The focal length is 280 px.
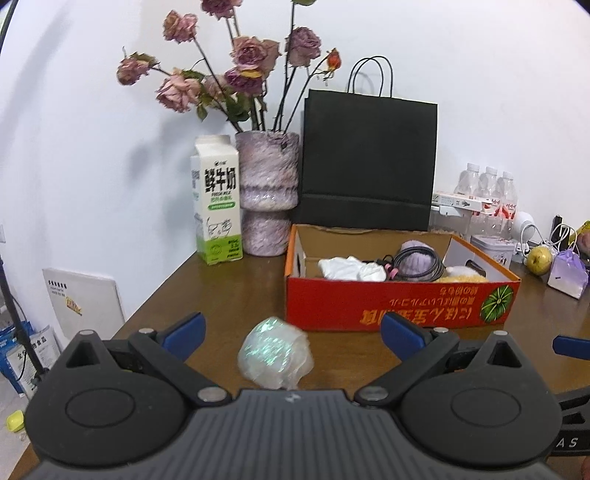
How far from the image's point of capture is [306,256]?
52.0cm

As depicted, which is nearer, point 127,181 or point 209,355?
point 209,355

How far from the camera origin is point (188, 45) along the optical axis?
505mm

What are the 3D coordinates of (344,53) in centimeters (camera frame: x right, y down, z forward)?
(11.6, -43.3, 50.3)

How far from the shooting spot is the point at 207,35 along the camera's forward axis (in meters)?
0.50

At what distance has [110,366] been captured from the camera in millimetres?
63

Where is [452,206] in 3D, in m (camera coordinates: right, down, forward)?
(0.319, -0.079, 0.484)

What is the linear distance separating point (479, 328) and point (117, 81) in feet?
3.12

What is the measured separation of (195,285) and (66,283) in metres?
0.74

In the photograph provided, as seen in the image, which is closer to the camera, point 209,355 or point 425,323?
point 209,355

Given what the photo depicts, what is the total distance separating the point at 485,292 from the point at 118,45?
0.98 metres

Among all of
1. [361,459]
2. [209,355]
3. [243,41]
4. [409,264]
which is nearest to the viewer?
[361,459]

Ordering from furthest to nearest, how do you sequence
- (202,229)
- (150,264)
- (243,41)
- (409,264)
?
(150,264), (202,229), (409,264), (243,41)

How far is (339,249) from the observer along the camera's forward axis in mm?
513

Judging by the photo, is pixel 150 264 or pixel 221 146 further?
pixel 150 264

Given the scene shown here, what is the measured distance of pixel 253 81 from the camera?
36.9cm

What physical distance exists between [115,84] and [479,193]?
99.0 cm

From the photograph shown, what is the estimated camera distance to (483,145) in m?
0.54

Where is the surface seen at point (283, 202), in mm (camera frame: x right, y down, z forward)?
(-18, -80, 500)

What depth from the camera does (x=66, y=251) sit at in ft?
2.31

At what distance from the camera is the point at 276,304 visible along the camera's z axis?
0.37 metres

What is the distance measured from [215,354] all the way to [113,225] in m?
0.61

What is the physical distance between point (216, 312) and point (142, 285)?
505mm
